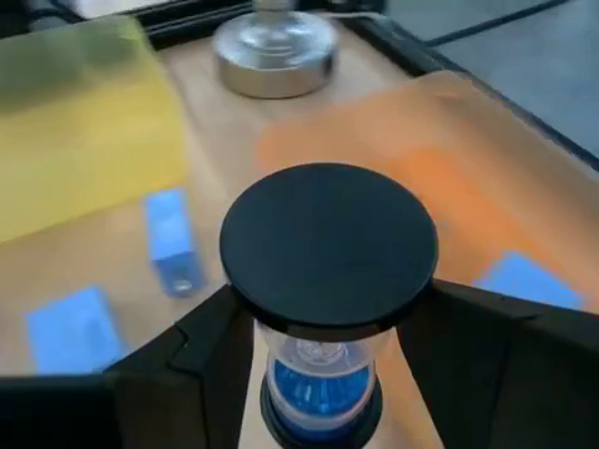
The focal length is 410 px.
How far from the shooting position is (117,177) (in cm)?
30.6

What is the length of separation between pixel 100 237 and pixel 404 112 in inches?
10.56

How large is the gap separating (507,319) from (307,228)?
0.042m

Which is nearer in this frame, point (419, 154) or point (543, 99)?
point (419, 154)

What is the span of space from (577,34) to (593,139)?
2.968 ft

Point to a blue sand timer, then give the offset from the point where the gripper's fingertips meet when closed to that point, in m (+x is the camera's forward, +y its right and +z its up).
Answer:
(327, 311), offset (-0.035, -0.003, 0.002)

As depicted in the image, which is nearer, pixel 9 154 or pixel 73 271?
pixel 73 271

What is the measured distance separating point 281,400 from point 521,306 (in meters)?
0.086

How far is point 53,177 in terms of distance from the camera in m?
0.278

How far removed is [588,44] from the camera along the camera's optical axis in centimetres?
216.1

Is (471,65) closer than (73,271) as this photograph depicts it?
No

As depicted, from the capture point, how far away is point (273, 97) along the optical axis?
41.1cm

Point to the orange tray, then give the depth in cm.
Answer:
(479,198), 33.4 cm

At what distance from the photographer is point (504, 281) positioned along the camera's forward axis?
22.4 centimetres

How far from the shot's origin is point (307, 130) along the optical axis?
12.03 inches

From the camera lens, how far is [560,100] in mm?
1865

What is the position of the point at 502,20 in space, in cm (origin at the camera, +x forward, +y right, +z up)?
(232.7, 116.4, 117.2)

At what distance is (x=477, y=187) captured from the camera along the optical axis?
0.342m

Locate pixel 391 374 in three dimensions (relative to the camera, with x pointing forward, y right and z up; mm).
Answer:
(246, 55, -91)
